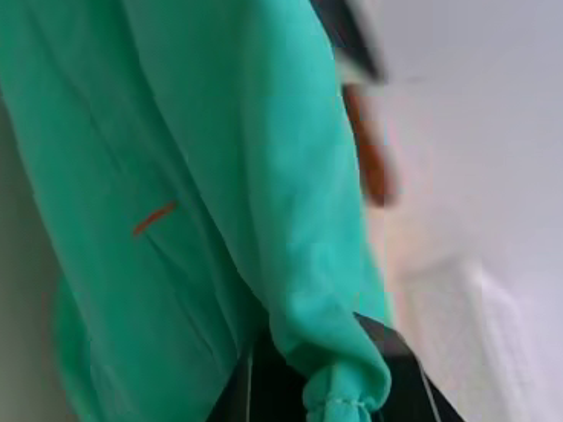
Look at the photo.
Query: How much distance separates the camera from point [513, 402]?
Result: 42.8 centimeters
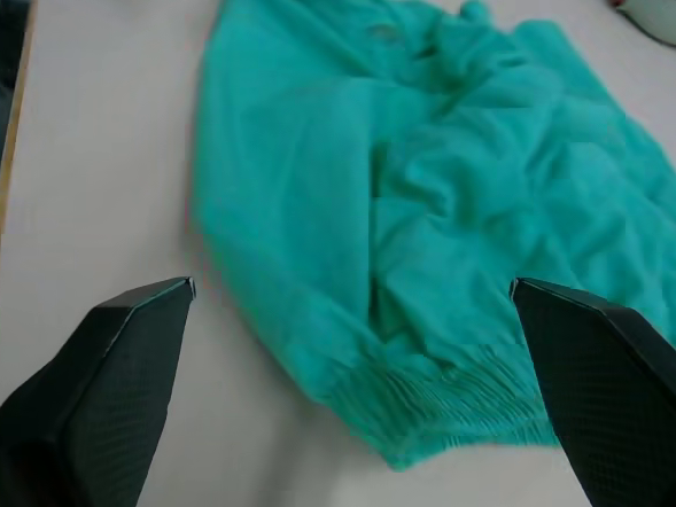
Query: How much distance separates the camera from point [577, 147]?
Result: 23.6 centimeters
